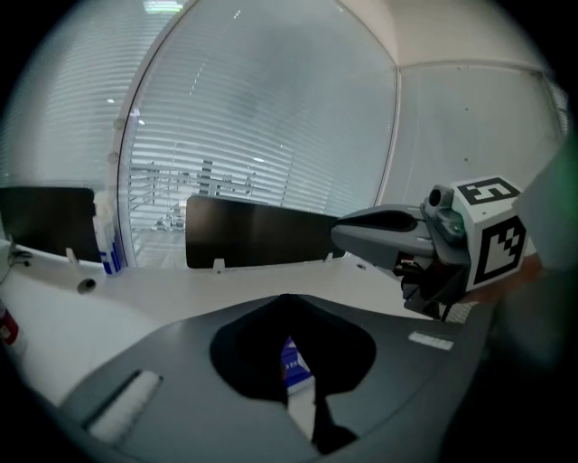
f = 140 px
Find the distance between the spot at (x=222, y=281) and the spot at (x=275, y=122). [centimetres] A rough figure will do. 53 cm
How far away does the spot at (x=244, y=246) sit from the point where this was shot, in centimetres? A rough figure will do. 44 cm
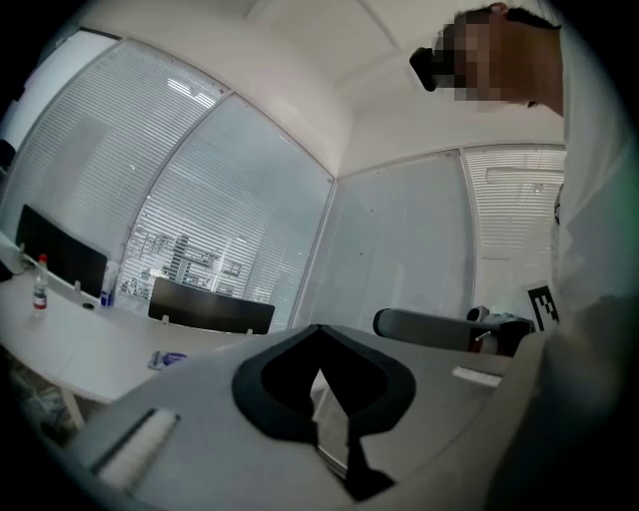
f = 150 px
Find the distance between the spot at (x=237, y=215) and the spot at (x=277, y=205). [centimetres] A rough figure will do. 30 cm
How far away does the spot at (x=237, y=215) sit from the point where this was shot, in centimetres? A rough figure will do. 85 cm
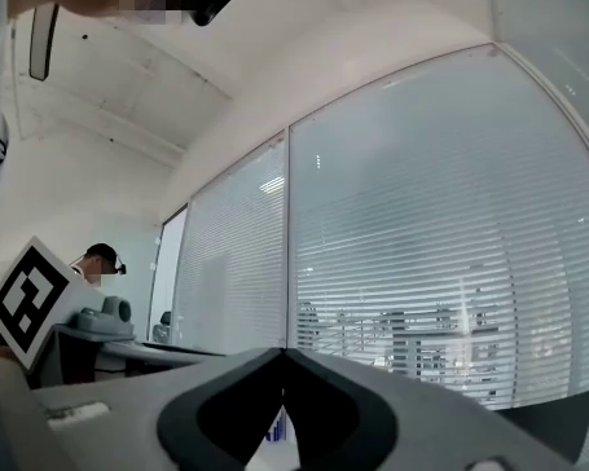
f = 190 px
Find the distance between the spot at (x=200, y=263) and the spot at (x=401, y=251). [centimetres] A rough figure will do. 121 cm
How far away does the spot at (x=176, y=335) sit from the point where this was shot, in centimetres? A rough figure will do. 121 cm
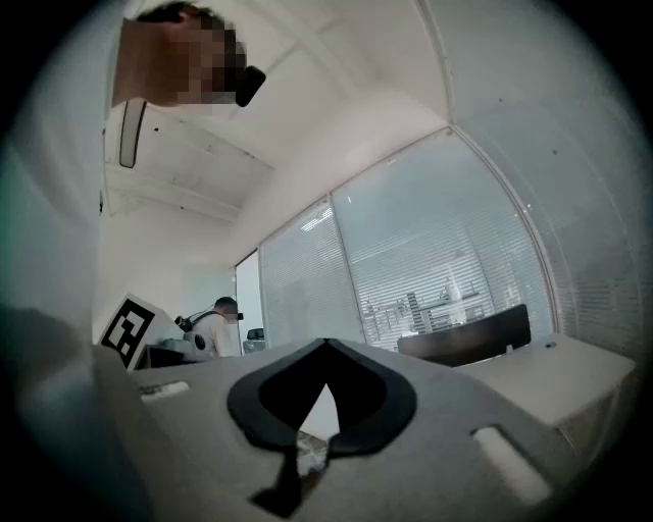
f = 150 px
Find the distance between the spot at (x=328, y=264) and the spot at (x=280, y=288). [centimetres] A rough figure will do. 64 cm
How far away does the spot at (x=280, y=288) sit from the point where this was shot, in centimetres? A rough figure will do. 156 cm
